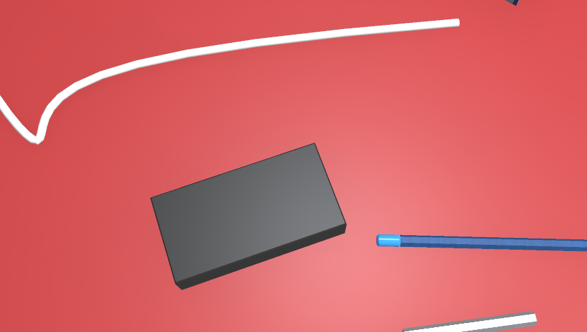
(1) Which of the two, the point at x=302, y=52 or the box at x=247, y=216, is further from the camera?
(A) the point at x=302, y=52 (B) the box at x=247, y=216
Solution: A
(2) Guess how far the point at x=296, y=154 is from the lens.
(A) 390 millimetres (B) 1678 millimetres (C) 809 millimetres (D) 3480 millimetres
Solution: A
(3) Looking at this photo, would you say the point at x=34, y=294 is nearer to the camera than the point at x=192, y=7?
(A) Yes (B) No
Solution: A
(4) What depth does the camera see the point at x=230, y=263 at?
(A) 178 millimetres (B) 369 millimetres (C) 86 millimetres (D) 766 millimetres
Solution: B
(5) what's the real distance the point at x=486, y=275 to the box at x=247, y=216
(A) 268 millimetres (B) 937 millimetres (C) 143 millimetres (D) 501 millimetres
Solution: C
